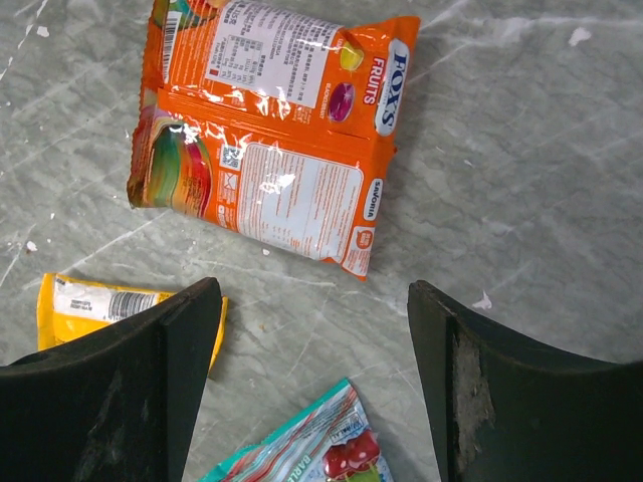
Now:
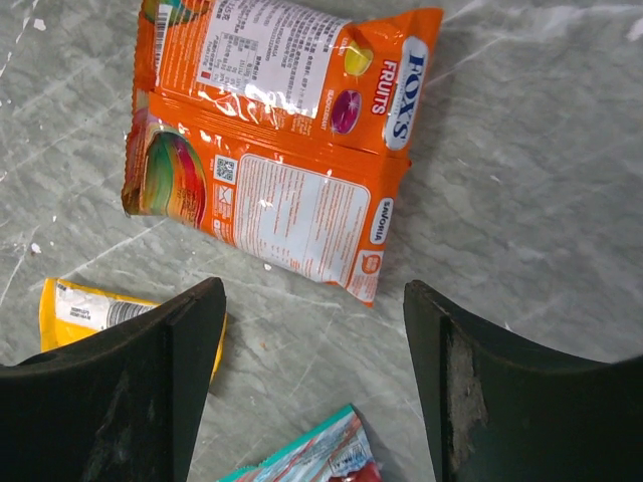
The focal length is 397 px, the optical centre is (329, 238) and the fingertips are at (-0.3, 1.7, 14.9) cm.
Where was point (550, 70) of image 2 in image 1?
[508, 70]
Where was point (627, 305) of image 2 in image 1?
[584, 269]
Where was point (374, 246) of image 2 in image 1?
[367, 222]
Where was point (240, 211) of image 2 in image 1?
[244, 195]
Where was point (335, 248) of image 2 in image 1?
[332, 225]
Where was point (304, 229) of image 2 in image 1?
[304, 209]
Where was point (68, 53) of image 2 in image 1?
[71, 58]
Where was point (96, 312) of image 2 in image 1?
[98, 303]
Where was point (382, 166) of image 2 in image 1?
[373, 149]
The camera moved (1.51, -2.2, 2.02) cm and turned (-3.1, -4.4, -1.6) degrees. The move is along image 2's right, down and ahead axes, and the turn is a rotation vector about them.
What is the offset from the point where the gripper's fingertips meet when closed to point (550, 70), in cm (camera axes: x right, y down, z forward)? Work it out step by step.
Same point in image 1: (508, 70)
Lens distortion: small
With the camera's turn undone = (508, 70) rotated by (3.1, 4.4, 1.6) degrees = (557, 43)
Disparity in y = 43 - 70 = -27 px
Pixels from centre = 43 - 238 = -195 px
Depth = (focal length * move down - pixels from centre * move ahead) / disparity = (397 * (-2.2) - (-195) * 2.02) / (-27) = (-873.4 - (-393.9)) / (-27) = -479.5 / (-27) = 17.8 cm
Right of the camera ≈ 10.1 cm
Down from the camera ≈ -7.6 cm
From the fingertips = (right, down, depth) - fingertips = (10.1, -7.6, 17.8) - (-0.3, 1.7, 14.9) = (10.4, -9.3, 2.9) cm
Would closing now pinch that exact spot? no
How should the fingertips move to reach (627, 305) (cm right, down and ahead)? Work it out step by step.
Same point in image 1: (584, 269)
Lens distortion: small
With the camera's turn undone = (584, 269) rotated by (3.1, 4.4, 1.6) degrees = (628, 256)
Disparity in y = 256 - 305 = -49 px
Pixels from centre = 256 - 238 = 18 px
Depth = (focal length * move down - pixels from centre * move ahead) / disparity = (397 * (-2.2) - 18 * 2.02) / (-49) = (-873.4 - 36.36) / (-49) = -909.76 / (-49) = 18.6 cm
Right of the camera ≈ 14.2 cm
Down from the camera ≈ 3.2 cm
From the fingertips = (right, down, depth) - fingertips = (14.2, 3.2, 18.6) - (-0.3, 1.7, 14.9) = (14.5, 1.5, 3.7) cm
Would closing now pinch that exact spot? no
